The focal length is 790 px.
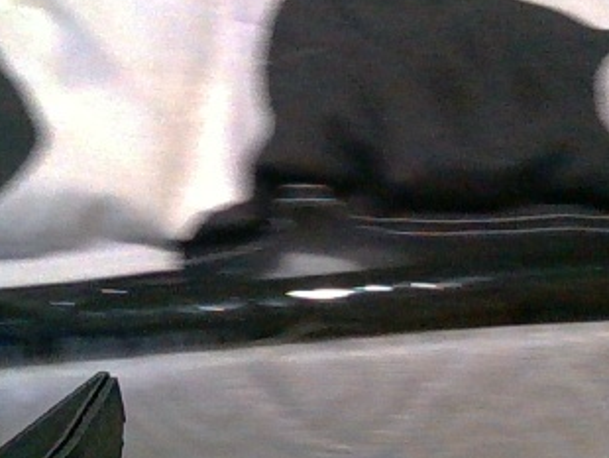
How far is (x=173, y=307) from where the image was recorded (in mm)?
171

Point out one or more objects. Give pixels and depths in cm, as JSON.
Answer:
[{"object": "mattress", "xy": [393, 419], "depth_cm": 18.8}]

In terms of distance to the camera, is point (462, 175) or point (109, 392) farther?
point (462, 175)

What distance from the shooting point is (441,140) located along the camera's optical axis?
0.584 ft

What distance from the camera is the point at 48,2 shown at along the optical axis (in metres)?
0.21

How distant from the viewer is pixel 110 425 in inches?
3.92

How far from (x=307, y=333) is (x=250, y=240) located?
2.4 centimetres

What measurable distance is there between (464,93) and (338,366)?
0.235 feet

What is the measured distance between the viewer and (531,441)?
0.626 ft

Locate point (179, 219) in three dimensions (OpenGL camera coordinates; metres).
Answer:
(-0.027, 0.002, -0.174)

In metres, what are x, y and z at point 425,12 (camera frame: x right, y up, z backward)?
(0.032, 0.058, -0.207)

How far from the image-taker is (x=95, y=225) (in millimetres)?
172

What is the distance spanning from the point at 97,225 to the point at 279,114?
4.8cm

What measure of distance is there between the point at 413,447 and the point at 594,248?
66mm

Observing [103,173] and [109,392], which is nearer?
[109,392]

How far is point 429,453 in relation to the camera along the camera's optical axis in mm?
193

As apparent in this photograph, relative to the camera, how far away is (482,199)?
17.6 centimetres
